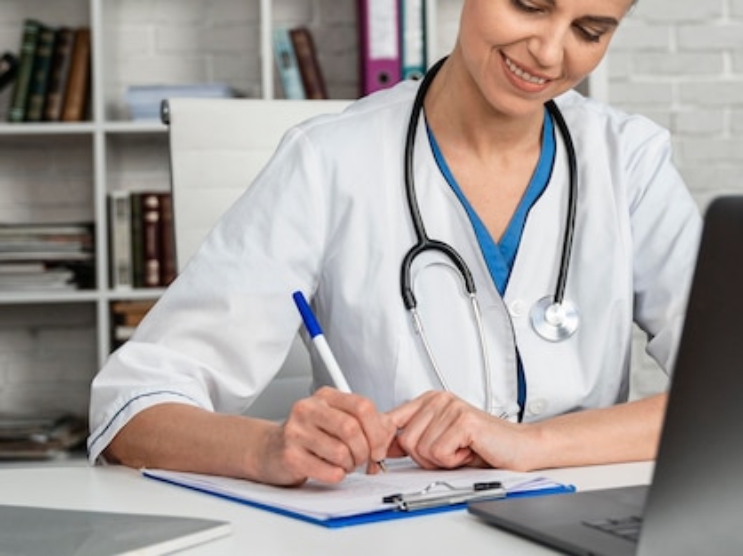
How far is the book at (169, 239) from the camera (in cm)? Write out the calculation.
Edge pixels: (169, 192), (169, 285)
Actual span ≈ 22.1 cm
Span in pixels = 285 - 192 = 93 px
Focal length ≈ 1350 px
Depth = focal length × actual span / span in pixels = 1350 × 22.1 / 93 = 320.8 cm
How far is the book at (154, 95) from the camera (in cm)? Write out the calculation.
Edge pixels: (124, 97), (244, 95)
Actual span ≈ 28.7 cm
Span in pixels = √((244 - 124)² + (97 - 95)²) = 120 px
Depth = focal length × actual span / span in pixels = 1350 × 28.7 / 120 = 322.9 cm
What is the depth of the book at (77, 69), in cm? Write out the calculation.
Edge pixels: (87, 27), (71, 121)
Actual span ≈ 23.2 cm
Span in pixels = √((87 - 71)² + (121 - 27)²) = 95 px
Depth = focal length × actual span / span in pixels = 1350 × 23.2 / 95 = 329.7 cm
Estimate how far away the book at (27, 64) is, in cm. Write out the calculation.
Edge pixels: (34, 19), (16, 121)
Actual span ≈ 25.2 cm
Span in pixels = √((34 - 16)² + (121 - 19)²) = 104 px
Depth = focal length × actual span / span in pixels = 1350 × 25.2 / 104 = 327.1 cm
